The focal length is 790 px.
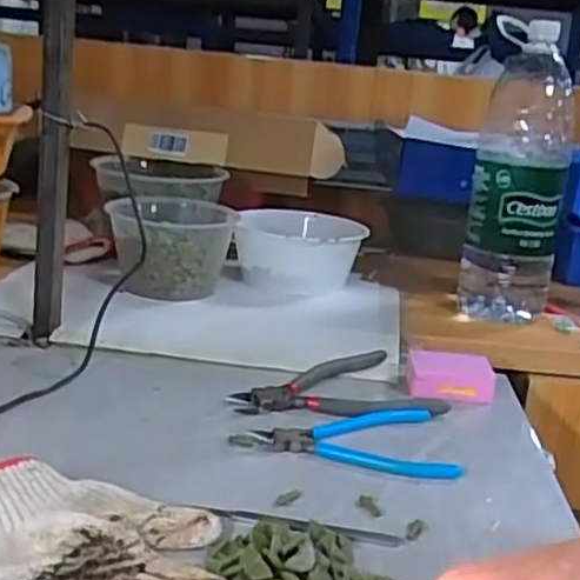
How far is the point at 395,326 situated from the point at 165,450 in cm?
33.9

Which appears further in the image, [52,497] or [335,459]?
[335,459]

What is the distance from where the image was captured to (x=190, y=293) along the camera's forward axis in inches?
33.90

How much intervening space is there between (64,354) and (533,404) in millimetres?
479

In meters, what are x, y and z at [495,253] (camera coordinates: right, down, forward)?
(0.231, -0.041, 0.876)

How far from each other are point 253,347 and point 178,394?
0.392 feet

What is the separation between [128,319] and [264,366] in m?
0.164

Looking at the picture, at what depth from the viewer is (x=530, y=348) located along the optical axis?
82.1cm

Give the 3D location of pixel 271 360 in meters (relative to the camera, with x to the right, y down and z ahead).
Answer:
(-0.018, 0.066, 0.736)

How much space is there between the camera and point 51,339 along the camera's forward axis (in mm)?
762

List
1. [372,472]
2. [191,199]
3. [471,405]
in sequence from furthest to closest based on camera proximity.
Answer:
[191,199] > [471,405] > [372,472]

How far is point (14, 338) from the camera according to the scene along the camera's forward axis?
0.770 m

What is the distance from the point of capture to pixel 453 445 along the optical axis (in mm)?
607

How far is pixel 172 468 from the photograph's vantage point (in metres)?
0.551

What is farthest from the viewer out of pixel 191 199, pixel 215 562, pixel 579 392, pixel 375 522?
pixel 191 199

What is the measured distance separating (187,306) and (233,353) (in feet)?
0.406

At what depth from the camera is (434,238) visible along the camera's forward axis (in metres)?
1.162

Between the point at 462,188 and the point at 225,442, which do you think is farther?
the point at 462,188

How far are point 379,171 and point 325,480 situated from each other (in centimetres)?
86.1

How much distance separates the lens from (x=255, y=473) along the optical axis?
1.811ft

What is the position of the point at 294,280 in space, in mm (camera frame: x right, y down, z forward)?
(6, -11, 902)

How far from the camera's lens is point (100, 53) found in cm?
140.3

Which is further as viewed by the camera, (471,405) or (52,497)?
(471,405)
